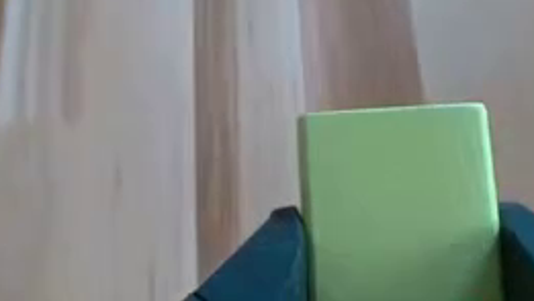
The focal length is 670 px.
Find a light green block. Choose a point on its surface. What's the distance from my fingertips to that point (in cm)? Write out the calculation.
Where the fingertips would meet: pixel (394, 235), depth ≈ 10.9 cm
Light green block: pixel (397, 185), depth ≈ 9.9 cm
Forward = object depth - fingertip depth = 9.9 - 10.9 = -1.0 cm
Right of the fingertips ≈ 0.0 cm
Down from the fingertips ≈ -0.9 cm
Total distance = sqrt(forward^2 + right^2 + down^2) = sqrt((-1.0)^2 + 0.0^2 + (-0.9)^2) = 1.3 cm
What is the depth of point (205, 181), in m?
0.253
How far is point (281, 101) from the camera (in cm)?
25.9
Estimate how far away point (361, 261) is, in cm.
9.6
